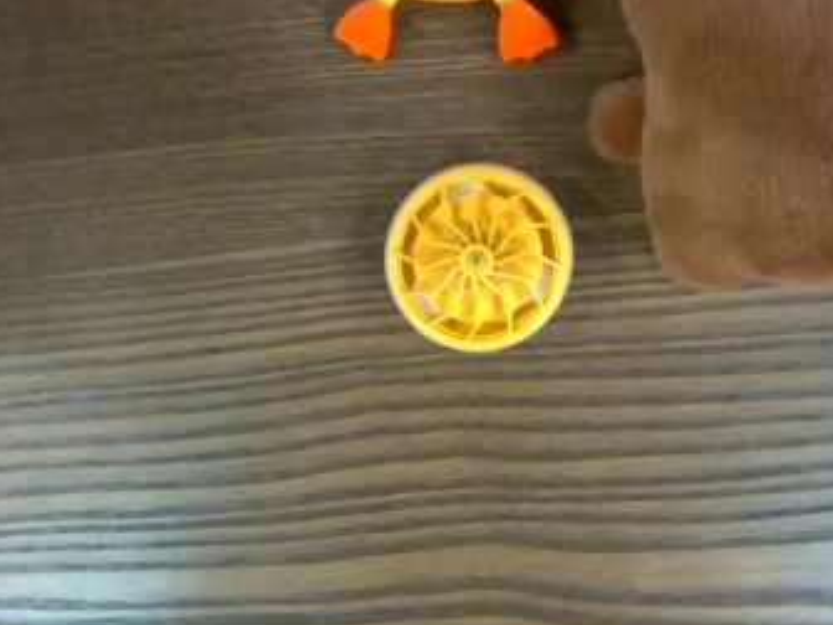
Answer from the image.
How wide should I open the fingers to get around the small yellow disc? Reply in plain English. Just about 5.0 cm.
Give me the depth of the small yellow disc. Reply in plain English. That's 21.9 cm.
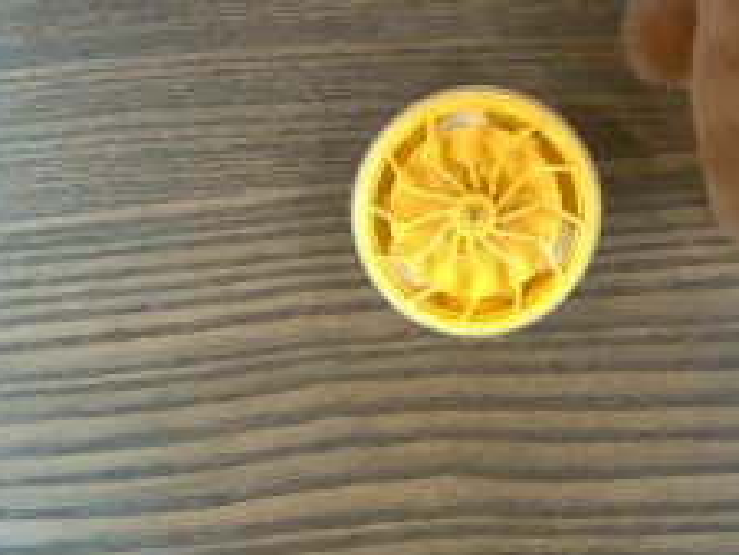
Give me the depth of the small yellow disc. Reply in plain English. That's 21.9 cm.
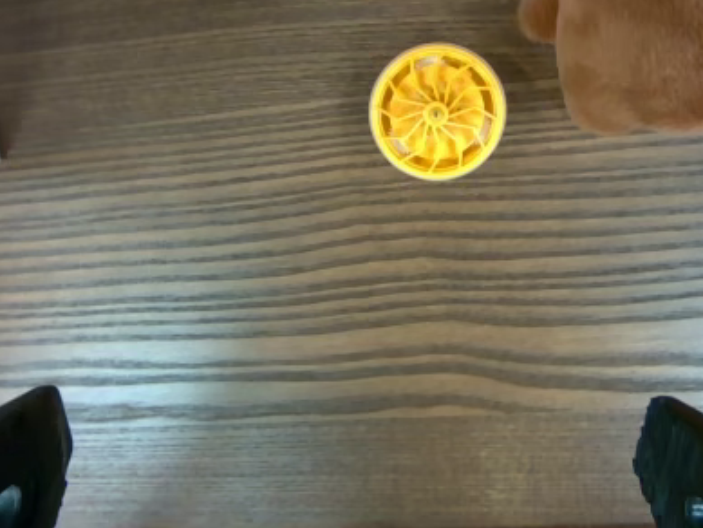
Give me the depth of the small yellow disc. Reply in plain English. That's 21.9 cm.
